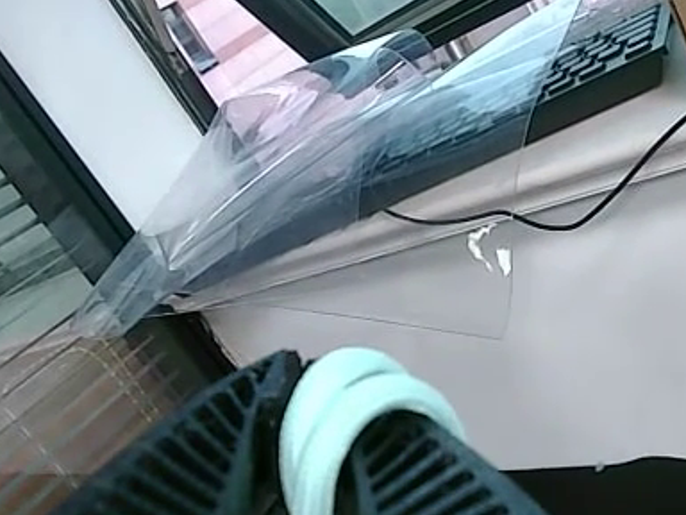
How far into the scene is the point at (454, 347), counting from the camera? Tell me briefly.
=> Maybe 57.1 cm.
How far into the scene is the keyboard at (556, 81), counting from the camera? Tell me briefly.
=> Maybe 47.2 cm.
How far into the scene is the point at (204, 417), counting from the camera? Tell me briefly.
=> Maybe 11.4 cm.
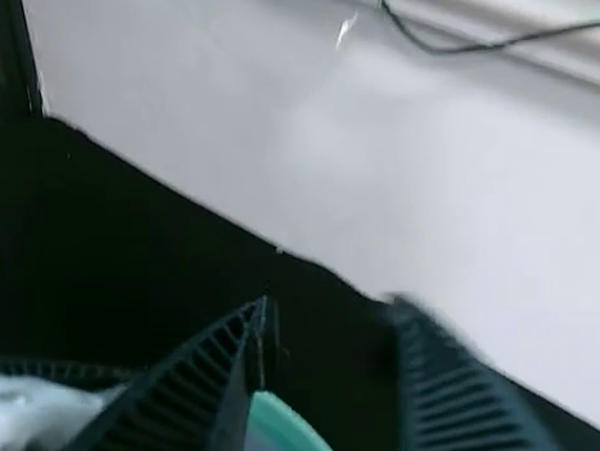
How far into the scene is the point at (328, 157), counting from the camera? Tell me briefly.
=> Maybe 42.6 cm.
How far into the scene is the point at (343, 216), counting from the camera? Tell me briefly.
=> Maybe 44.8 cm.
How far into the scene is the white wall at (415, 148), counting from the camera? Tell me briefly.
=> Maybe 37.1 cm.
